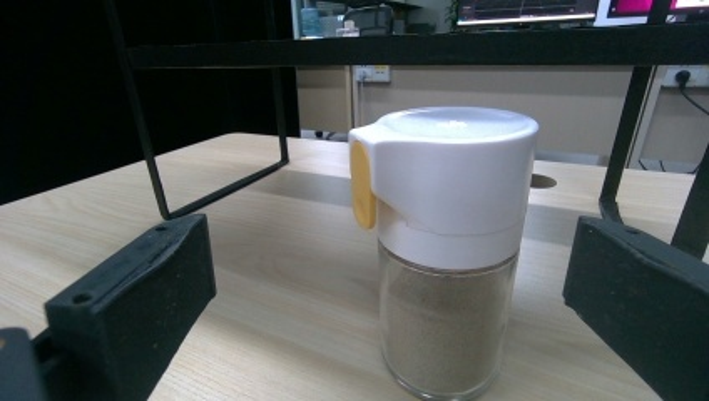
What depth would a depth sensor at the camera report for point (387,309)? I need it in cm. Tell me briefly.
Point (387,309) sits about 15.7 cm away.
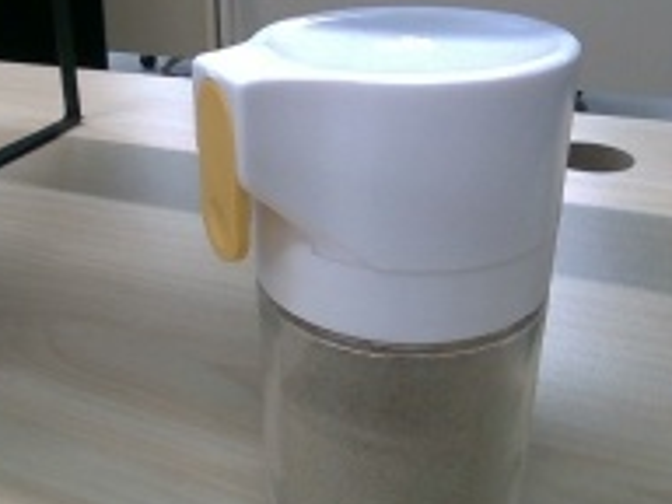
What depth would a depth sensor at the camera report for the shaker seen at (393,295)? I need it in cm. Tell me briefly.
The shaker seen at (393,295) sits about 12.9 cm away.
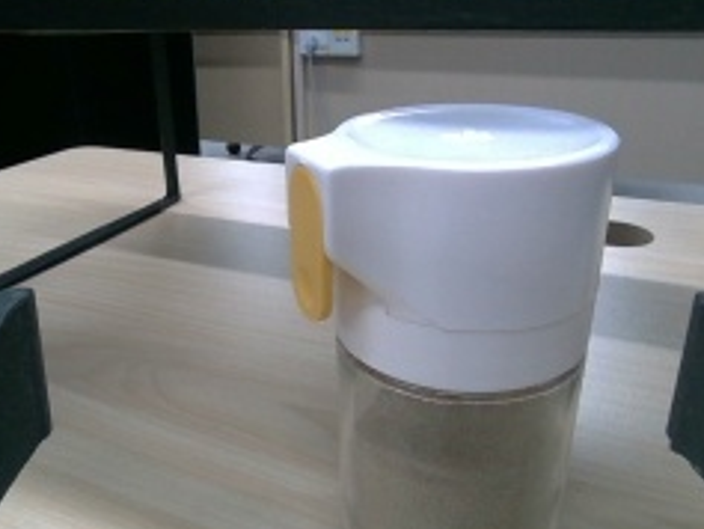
What depth would a depth sensor at the camera report for the shaker seen at (470,355)? I need it in cm. Tell me briefly.
The shaker seen at (470,355) sits about 12.8 cm away.
